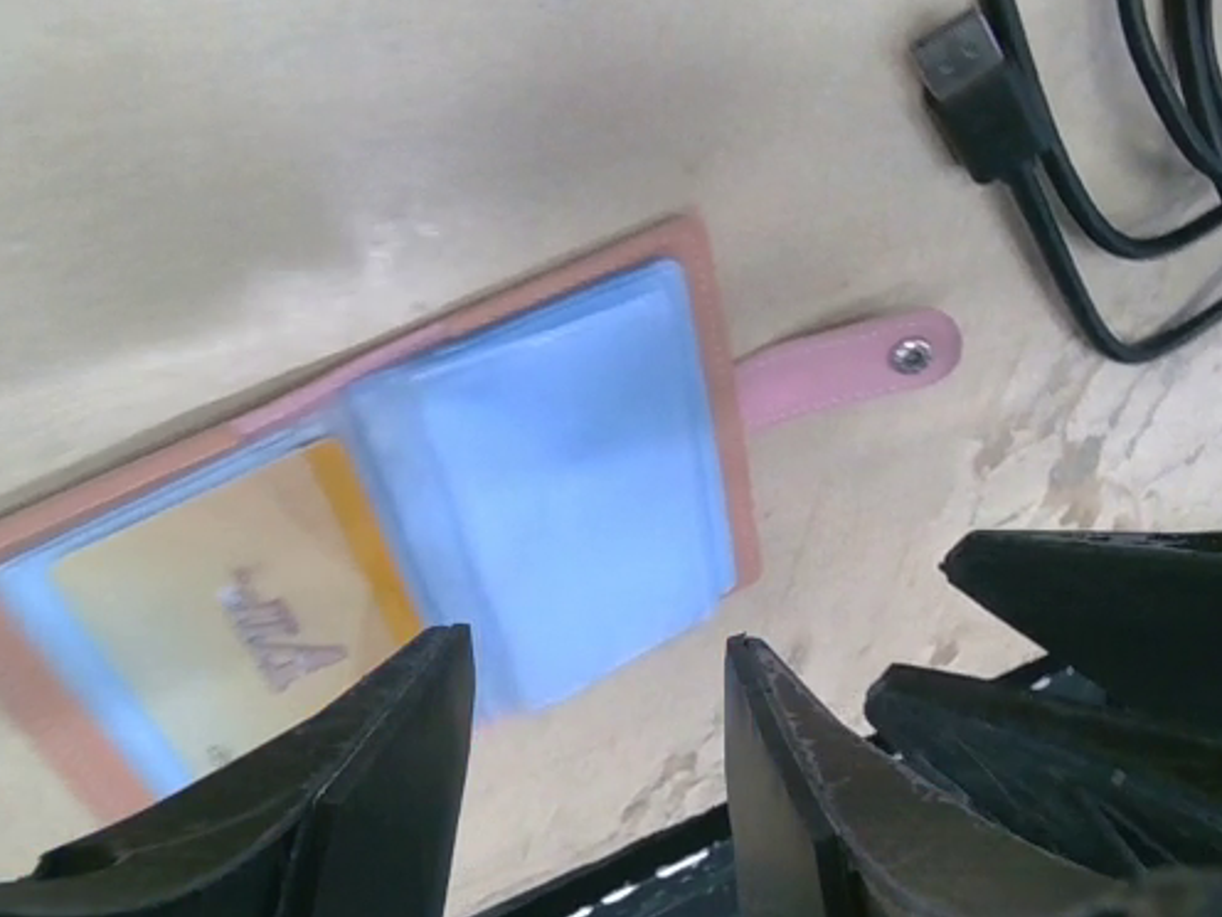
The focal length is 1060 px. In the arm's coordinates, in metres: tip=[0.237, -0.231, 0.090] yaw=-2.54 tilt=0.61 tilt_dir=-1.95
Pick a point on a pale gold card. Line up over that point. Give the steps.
Pale gold card: pixel (240, 602)
Where the gripper would land: (413, 433)
Error right in the image ≈ -0.037 m
Error up in the image ≈ -0.029 m
Image right, in the arm's axes = (cos(yaw), sin(yaw)) = (cos(-2.54), sin(-2.54)) = (-0.824, -0.566)
Image up, in the arm's axes = (-sin(yaw), cos(yaw)) = (0.566, -0.824)
Move = error right · image right + error up · image up = -0.037 · (-0.824, -0.566) + (-0.029) · (0.566, -0.824) = (0.014, 0.045) m
Goal = tip + move = (0.237, -0.231) + (0.014, 0.045) = (0.251, -0.186) m
Length of the move = √(0.014² + 0.045²) = 0.047 m
Lined up before moving (within 0.02 m)? 0.047 ≥ 0.02, so no
